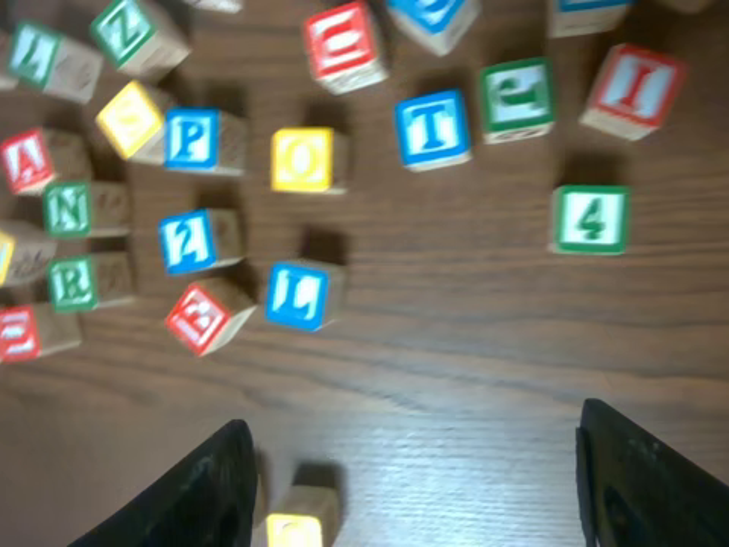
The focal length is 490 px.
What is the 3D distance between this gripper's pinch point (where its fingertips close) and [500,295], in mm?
176

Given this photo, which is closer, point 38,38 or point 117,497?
point 38,38

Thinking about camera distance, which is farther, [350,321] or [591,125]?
[350,321]

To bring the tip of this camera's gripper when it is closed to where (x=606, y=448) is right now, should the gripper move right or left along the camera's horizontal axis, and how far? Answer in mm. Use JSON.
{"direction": "right", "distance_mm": 33}

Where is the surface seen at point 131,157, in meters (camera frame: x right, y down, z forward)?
(-0.126, -0.063, 0.276)

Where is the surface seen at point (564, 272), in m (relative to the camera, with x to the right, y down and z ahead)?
(0.103, 0.000, 0.247)

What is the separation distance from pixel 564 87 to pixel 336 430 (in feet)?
0.735

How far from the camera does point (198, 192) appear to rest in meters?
0.299

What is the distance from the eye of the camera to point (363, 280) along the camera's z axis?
10.88 inches

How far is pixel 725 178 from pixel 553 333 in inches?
4.36

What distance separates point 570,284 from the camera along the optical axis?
246mm

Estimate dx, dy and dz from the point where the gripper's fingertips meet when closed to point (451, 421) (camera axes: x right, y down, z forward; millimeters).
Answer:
(42, 48, 176)

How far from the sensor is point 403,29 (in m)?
0.257

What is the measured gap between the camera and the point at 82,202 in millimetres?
285

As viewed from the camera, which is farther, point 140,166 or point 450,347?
point 140,166

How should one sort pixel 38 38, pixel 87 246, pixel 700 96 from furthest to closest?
pixel 87 246 → pixel 38 38 → pixel 700 96

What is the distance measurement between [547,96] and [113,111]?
0.225 meters

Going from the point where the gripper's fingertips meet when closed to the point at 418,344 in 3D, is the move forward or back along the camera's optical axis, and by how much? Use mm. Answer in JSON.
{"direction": "forward", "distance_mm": 177}

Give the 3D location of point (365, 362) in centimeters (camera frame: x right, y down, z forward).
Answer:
(0.1, 5.0, 28.1)

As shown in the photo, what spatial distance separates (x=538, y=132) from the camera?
0.770ft

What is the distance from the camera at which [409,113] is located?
23.1 cm

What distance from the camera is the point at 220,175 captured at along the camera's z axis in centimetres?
29.4

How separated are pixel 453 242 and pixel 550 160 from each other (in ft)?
0.212

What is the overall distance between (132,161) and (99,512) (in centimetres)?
23.4

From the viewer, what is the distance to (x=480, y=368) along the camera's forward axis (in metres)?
0.263

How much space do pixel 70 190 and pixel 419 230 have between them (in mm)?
196

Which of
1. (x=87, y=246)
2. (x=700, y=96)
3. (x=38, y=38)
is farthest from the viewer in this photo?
(x=87, y=246)
